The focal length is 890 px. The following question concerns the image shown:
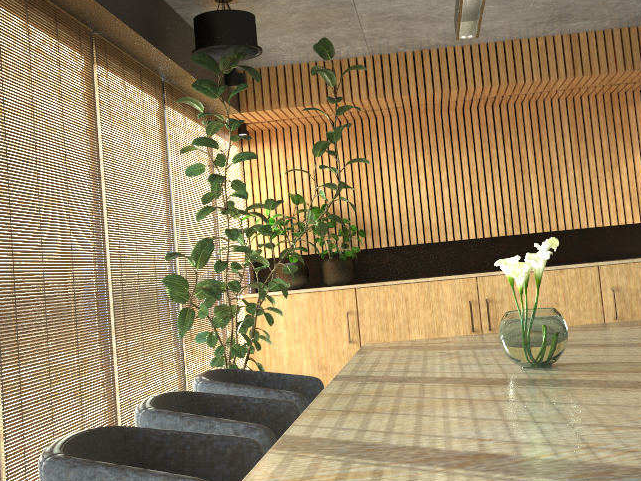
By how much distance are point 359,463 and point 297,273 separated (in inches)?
279

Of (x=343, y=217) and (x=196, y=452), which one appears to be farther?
(x=343, y=217)

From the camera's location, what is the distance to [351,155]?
9.74m

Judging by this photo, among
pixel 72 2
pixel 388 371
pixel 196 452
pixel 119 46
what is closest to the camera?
pixel 196 452

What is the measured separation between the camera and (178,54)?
671 cm

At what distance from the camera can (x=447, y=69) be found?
9147 mm

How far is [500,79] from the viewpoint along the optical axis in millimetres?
8441

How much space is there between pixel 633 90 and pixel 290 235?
4034 millimetres

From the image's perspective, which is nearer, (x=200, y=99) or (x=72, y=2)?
(x=72, y=2)

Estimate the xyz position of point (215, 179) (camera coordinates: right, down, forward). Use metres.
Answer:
(-0.77, -0.45, 6.58)

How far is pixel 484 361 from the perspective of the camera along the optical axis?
4164 mm

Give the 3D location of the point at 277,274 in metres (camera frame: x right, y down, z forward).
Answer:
(-0.45, 0.35, 9.37)

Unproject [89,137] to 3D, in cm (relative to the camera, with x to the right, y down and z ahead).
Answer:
(-140, -63, 545)

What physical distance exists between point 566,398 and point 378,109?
6.66 meters

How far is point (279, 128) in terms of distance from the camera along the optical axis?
9841 mm

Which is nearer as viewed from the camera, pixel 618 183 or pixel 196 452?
pixel 196 452

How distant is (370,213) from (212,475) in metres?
6.77

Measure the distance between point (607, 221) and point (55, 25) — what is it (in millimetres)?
6357

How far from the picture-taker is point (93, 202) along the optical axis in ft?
17.8

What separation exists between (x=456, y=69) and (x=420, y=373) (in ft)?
17.6

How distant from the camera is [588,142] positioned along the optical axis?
941 centimetres

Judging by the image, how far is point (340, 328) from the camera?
9102 millimetres

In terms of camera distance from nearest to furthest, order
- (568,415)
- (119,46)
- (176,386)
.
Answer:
(568,415) → (119,46) → (176,386)
